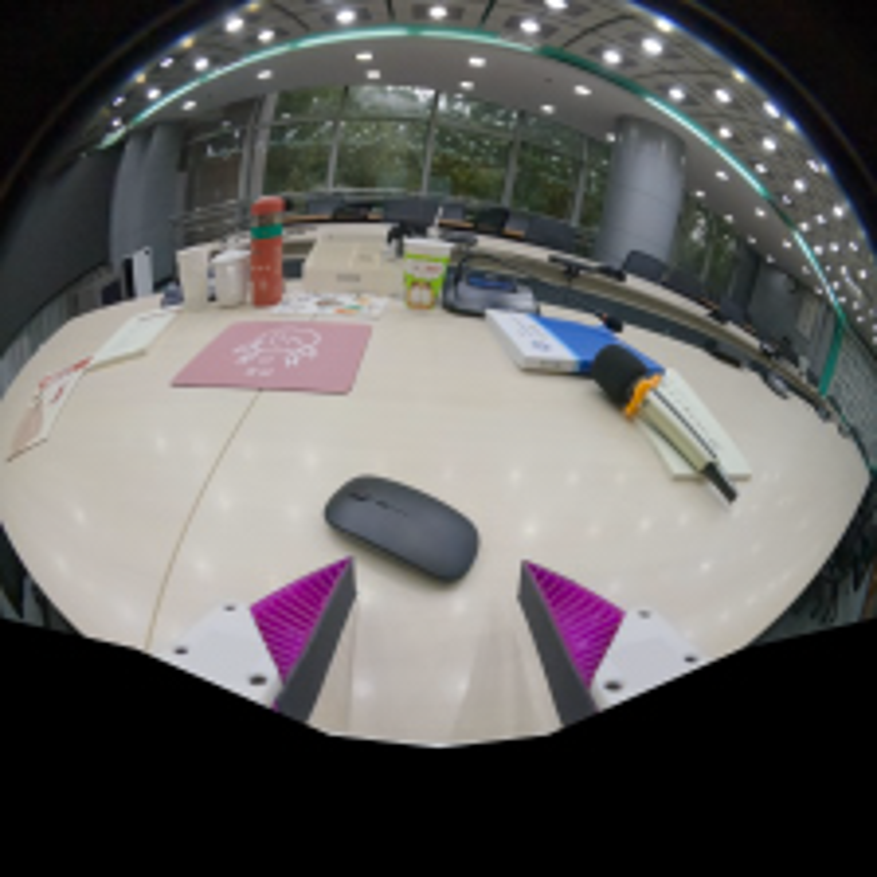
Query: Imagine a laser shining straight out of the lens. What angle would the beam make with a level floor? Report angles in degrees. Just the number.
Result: 39
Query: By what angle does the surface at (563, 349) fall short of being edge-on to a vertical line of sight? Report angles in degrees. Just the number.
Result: 88
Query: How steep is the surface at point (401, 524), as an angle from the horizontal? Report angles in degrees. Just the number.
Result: 6
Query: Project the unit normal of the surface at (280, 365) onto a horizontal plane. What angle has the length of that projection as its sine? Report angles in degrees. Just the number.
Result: 0
